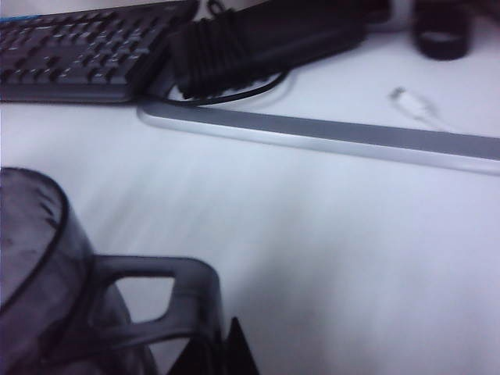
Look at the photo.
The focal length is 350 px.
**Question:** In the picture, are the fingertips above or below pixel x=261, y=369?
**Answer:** Above

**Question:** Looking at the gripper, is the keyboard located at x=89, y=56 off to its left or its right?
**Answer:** Left

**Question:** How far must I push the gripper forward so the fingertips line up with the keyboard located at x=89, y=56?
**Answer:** 265 millimetres

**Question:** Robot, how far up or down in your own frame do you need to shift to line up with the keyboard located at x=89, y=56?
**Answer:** Up 14 millimetres

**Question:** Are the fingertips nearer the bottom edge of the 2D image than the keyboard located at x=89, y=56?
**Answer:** Yes

